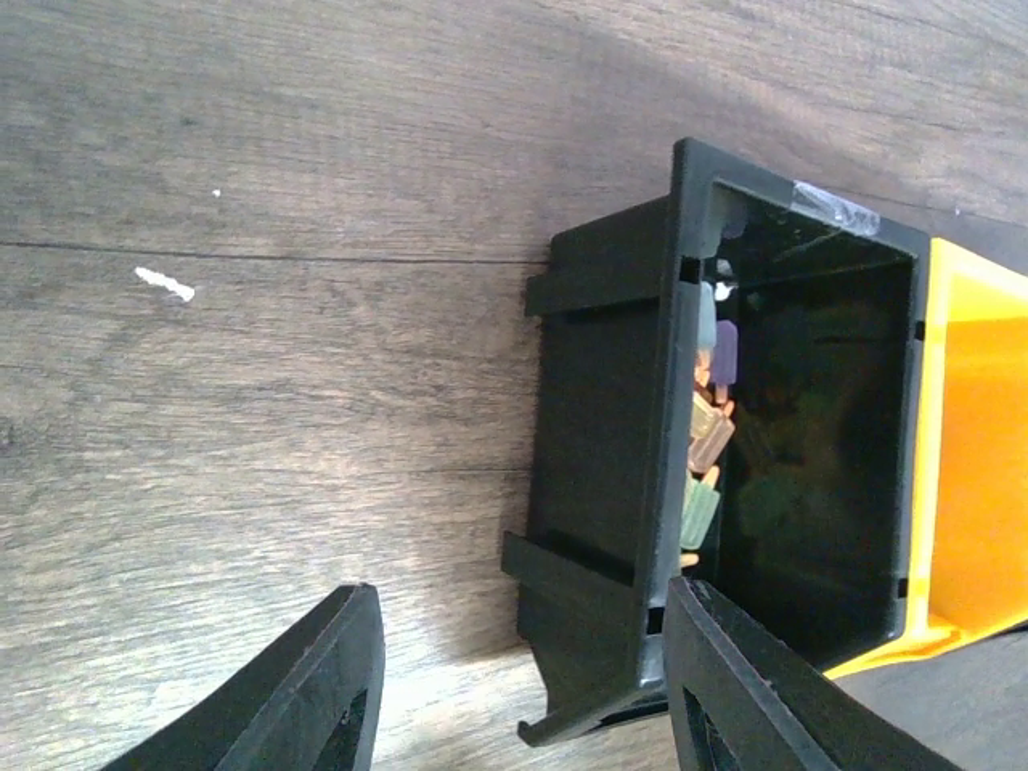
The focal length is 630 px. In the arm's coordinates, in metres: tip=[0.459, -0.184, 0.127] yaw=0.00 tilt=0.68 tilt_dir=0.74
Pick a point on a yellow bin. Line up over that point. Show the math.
Yellow bin: pixel (969, 514)
Spot straight below the gripper: (333, 505)
Error right in the image ≈ 0.293 m
Error up in the image ≈ -0.027 m
Image right, in the arm's axes = (cos(yaw), sin(yaw)) = (cos(0.00), sin(0.00)) = (1.000, 0.000)
Image up, in the arm's axes = (-sin(yaw), cos(yaw)) = (0.000, 1.000)
Move = error right × image right + error up × image up = 0.293 × (1.000, 0.000) + (-0.027) × (0.000, 1.000) = (0.293, -0.027) m
Goal = tip + move = (0.459, -0.184) + (0.293, -0.027) = (0.752, -0.211) m
Length of the move = √(0.293² + (-0.027)²) = 0.294 m
Already lined up (within 0.02 m)? 0.294 ≥ 0.02, so no
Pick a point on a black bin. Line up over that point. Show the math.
Black bin: pixel (811, 562)
Spot straight below the gripper: (333, 505)
Error right in the image ≈ 0.169 m
Error up in the image ≈ -0.032 m
Image right, in the arm's axes = (cos(yaw), sin(yaw)) = (cos(0.00), sin(0.00)) = (1.000, 0.000)
Image up, in the arm's axes = (-sin(yaw), cos(yaw)) = (0.000, 1.000)
Move = error right × image right + error up × image up = 0.169 × (1.000, 0.000) + (-0.032) × (0.000, 1.000) = (0.169, -0.032) m
Goal = tip + move = (0.459, -0.184) + (0.169, -0.032) = (0.628, -0.216) m
Length of the move = √(0.169² + (-0.032)²) = 0.172 m
Already lined up (within 0.02 m)? 0.172 ≥ 0.02, so no
